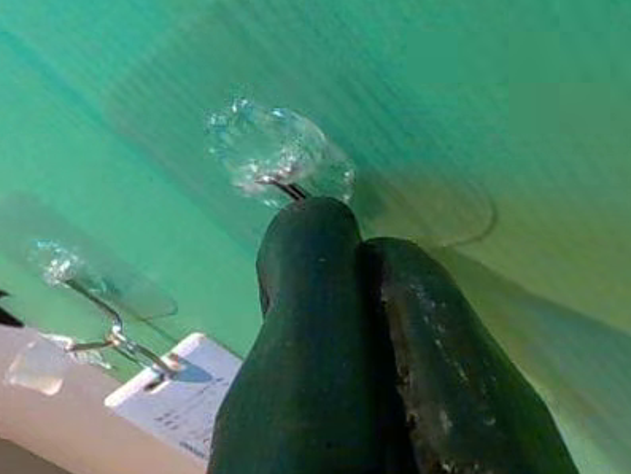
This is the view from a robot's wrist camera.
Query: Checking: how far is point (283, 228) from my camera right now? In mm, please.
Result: Roughly 97 mm from the viewpoint.
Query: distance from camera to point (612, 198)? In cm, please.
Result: I'd say 8.7 cm.
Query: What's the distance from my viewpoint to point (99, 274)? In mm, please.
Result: Maybe 187 mm.
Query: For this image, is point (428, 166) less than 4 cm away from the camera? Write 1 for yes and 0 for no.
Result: 0
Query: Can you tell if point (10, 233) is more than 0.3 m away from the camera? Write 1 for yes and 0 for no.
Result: 0
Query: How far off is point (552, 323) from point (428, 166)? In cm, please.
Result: Just about 4.3 cm.
